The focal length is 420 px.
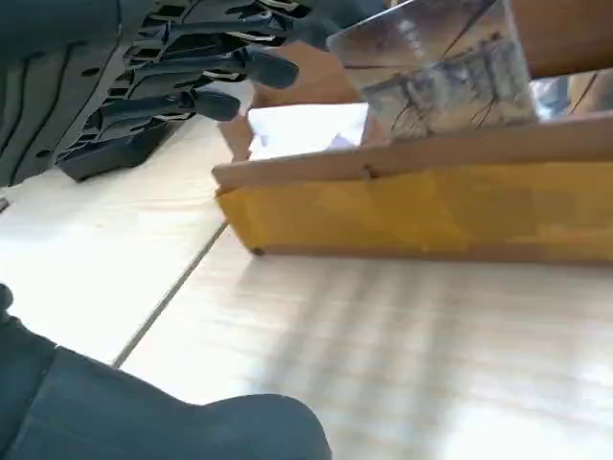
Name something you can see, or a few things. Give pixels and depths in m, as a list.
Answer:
- cardboard box [453, 196]: 0.179 m
- shiny card [443, 68]: 0.133 m

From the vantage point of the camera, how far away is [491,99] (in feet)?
0.47

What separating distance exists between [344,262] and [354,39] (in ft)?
0.44

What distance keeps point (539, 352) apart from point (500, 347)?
0.043ft

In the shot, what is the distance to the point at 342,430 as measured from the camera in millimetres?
159

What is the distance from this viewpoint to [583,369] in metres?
0.15

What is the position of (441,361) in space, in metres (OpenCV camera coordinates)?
(0.053, 0.053, 0.168)

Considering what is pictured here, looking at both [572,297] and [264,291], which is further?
[264,291]

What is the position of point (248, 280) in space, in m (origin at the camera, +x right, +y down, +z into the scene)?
(-0.037, 0.032, 0.260)

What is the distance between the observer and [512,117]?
0.486ft

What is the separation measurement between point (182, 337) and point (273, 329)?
2.43 inches

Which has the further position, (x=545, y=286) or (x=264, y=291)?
(x=264, y=291)

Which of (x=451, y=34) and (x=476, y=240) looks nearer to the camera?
(x=451, y=34)

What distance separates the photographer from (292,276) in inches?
9.69

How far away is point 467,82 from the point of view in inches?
5.40

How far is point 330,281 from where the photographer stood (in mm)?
230

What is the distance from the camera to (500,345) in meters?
0.16

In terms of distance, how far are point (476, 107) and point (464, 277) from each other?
0.273ft
